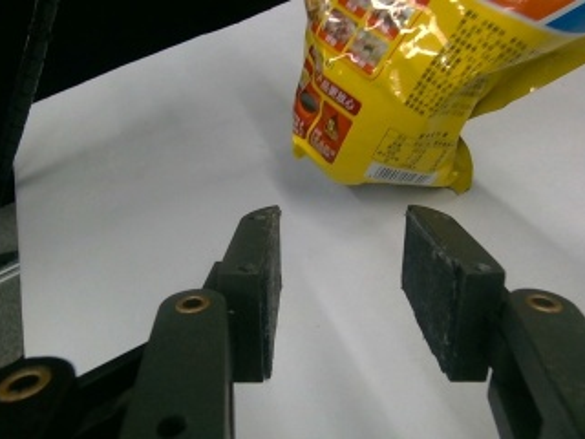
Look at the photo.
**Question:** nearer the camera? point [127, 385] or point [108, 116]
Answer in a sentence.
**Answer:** Point [127, 385] is closer to the camera.

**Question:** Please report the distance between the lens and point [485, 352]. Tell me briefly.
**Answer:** Estimated at 2.9 in.

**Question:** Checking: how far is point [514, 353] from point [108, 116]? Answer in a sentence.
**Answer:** It's about 13.0 in.

